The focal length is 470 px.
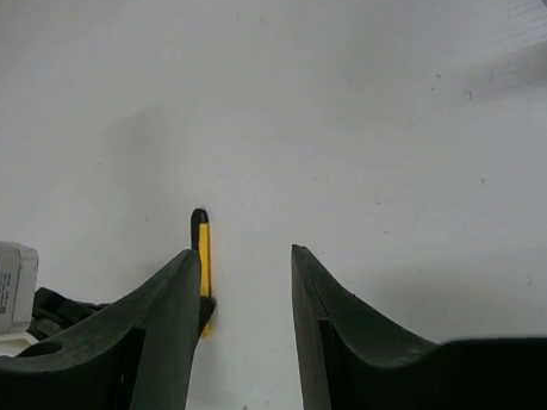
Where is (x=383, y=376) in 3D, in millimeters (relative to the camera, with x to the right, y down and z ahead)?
(10, 15, 43)

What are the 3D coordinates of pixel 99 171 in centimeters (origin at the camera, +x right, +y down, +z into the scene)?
(-16.3, -3.2, 43.7)

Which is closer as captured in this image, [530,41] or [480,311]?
[530,41]

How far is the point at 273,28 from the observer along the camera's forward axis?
30.3 cm

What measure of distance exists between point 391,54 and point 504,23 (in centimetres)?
5.8

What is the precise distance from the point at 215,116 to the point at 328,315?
27.2cm

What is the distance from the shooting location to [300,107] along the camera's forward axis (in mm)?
299

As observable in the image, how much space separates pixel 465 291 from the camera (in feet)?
0.826

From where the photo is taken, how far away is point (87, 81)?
0.432 meters

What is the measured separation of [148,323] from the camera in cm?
8.7

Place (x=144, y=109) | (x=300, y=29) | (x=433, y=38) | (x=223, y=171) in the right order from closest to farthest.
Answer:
(x=433, y=38)
(x=300, y=29)
(x=223, y=171)
(x=144, y=109)

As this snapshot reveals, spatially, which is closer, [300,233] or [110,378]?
[110,378]

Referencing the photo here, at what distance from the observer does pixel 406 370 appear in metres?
0.040

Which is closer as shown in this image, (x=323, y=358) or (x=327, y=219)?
(x=323, y=358)

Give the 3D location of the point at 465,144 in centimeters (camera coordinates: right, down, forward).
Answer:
(9.8, -3.1, 24.3)

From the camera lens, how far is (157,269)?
1.321 feet

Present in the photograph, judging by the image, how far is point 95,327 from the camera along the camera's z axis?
85 millimetres

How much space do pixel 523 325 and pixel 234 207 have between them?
19.5 cm

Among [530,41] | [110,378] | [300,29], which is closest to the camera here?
[110,378]

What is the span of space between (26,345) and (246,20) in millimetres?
241

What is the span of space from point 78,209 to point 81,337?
42.2 cm

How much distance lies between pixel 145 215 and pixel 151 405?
333mm

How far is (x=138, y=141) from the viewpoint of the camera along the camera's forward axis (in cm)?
39.7
